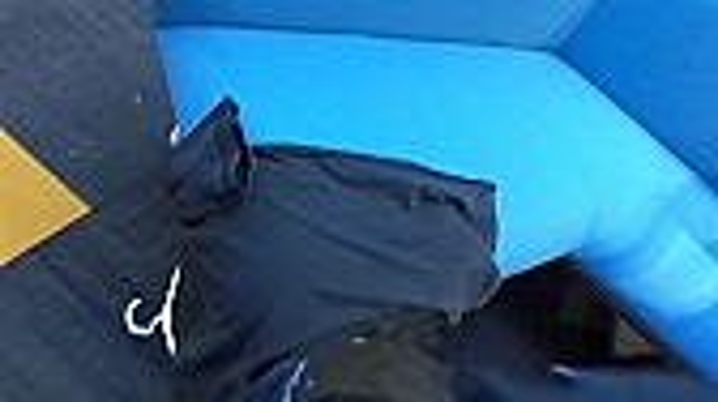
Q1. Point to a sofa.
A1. (429, 117)

